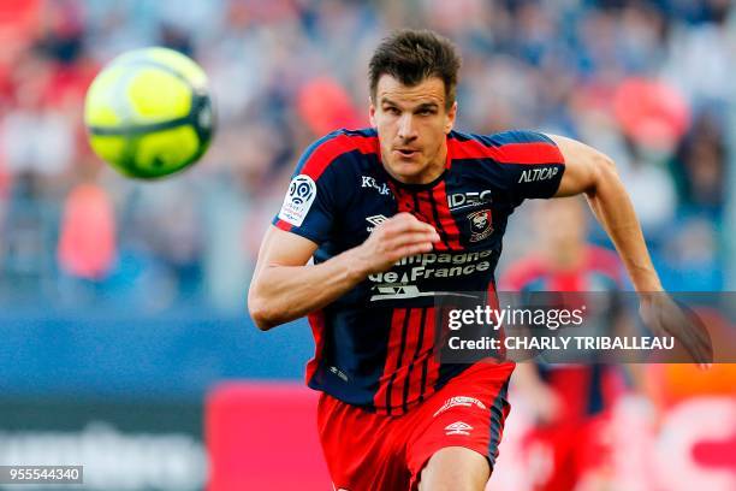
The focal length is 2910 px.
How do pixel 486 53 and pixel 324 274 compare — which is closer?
pixel 324 274

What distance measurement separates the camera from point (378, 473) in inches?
503

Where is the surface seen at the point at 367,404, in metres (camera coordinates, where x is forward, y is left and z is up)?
(12.70, 0.00, -0.69)

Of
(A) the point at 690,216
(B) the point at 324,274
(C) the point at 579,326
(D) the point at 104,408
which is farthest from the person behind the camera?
(A) the point at 690,216

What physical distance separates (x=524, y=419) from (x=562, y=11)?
1058 centimetres

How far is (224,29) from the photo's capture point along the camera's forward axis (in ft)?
92.0

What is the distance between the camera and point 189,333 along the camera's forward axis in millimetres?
21078

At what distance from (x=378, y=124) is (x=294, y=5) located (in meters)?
16.7

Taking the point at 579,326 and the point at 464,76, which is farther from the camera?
the point at 464,76

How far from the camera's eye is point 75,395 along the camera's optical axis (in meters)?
20.4

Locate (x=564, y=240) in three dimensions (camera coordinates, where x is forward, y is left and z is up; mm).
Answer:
(18734, -1266, 35)

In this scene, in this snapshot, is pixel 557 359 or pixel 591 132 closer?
pixel 557 359

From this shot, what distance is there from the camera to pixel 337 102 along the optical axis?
25.8 metres

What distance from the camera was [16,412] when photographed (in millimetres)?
20328

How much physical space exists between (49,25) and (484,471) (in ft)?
56.1

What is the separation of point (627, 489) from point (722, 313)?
2.60 metres

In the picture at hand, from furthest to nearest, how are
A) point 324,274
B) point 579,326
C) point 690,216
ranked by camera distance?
point 690,216 > point 579,326 > point 324,274

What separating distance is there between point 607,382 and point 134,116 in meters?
4.95

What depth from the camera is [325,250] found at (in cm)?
1245

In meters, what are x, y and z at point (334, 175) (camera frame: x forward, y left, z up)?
(12.03, 0.14, 0.29)

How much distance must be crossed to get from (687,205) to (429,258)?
13398 millimetres

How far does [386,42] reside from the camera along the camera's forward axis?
39.6 feet

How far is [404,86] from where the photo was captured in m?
11.8
